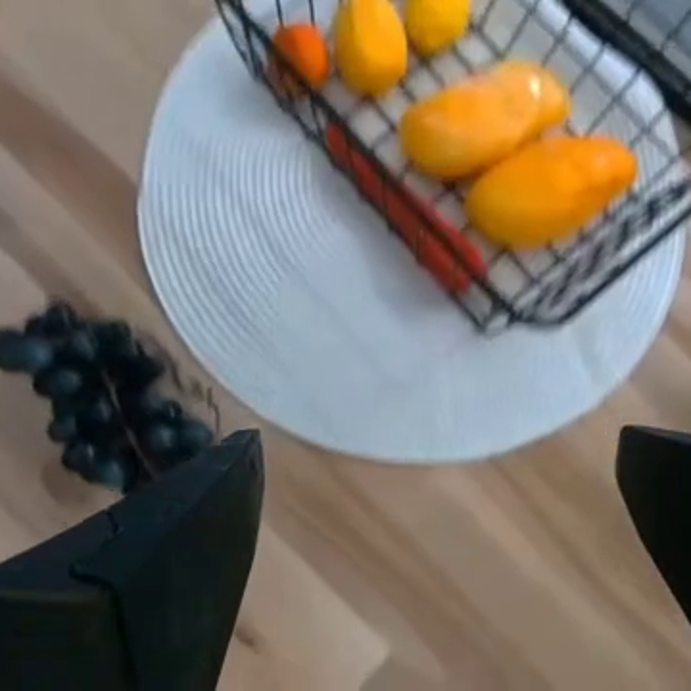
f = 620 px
If the picture were flipped upside down, would the red chili pepper at column 453, row 271 be above the orange at column 300, row 41? Answer: yes
Would at least one of these be false in the camera view: 'the orange at column 300, row 41 is right of the gripper', 'the gripper is left of the orange at column 300, row 41'? Answer: yes
To drag the red chili pepper at column 453, row 271 toward the centre of the photo, which way should it be pulled, right or left? Answer: left
If I exchange the positions of the orange at column 300, row 41 and the red chili pepper at column 453, row 271, which way does the red chili pepper at column 453, row 271 travel in this photo, left or right? Answer: left
